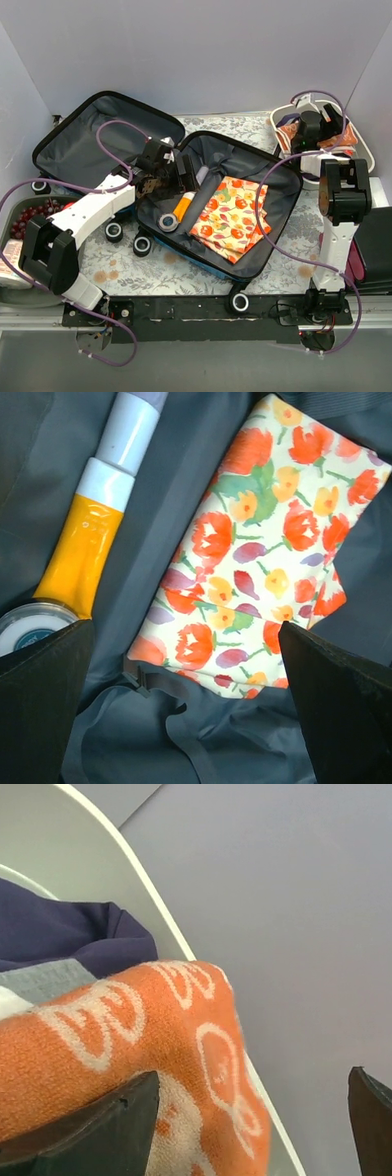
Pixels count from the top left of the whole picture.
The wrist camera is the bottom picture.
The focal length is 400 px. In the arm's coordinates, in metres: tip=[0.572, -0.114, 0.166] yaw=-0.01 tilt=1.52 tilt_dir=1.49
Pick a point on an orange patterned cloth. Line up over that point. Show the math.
Orange patterned cloth: pixel (85, 1057)
Going straight down, the gripper lands at: (211, 1096)
Gap right in the image ≈ -0.058 m
Gap up in the image ≈ -0.012 m, after correcting for the viewing angle (in raw pixels, the point is above the landing spot)
Image right, in the arm's axes = (cos(yaw), sin(yaw)) = (cos(-0.01), sin(-0.01)) = (1.000, -0.010)
Image up, in the arm's axes = (-sin(yaw), cos(yaw)) = (0.010, 1.000)
Move = gap right × image right + gap up × image up = -0.058 × (1.000, -0.010) + (-0.012) × (0.010, 1.000) = (-0.058, -0.011) m
Target = tip + move = (0.572, -0.114) + (-0.058, -0.011) = (0.514, -0.125) m
Distance to move = √((-0.058)² + (-0.011)²) = 0.059 m
Already lined up (within 0.02 m)? 0.059 ≥ 0.02, so no
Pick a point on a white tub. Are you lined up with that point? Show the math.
White tub: pixel (160, 905)
Going straight down, the gripper lands at: (211, 1096)
Gap right in the image ≈ -0.017 m
Gap up in the image ≈ 0.137 m
Image right, in the arm's axes = (cos(yaw), sin(yaw)) = (cos(-0.01), sin(-0.01)) = (1.000, -0.010)
Image up, in the arm's axes = (-sin(yaw), cos(yaw)) = (0.010, 1.000)
Move = gap right × image right + gap up × image up = -0.017 × (1.000, -0.010) + 0.137 × (0.010, 1.000) = (-0.016, 0.137) m
Target = tip + move = (0.572, -0.114) + (-0.016, 0.137) = (0.556, 0.023) m
Distance to move = √((-0.016)² + 0.137²) = 0.138 m
Lined up (within 0.02 m)? 0.138 ≥ 0.02, so no
